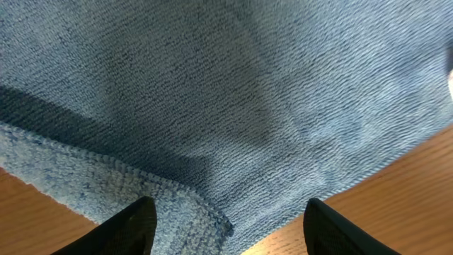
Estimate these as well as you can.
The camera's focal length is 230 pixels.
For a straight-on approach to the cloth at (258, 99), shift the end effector 2 cm to the right and 3 cm up.
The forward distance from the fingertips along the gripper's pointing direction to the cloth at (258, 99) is 5 cm.
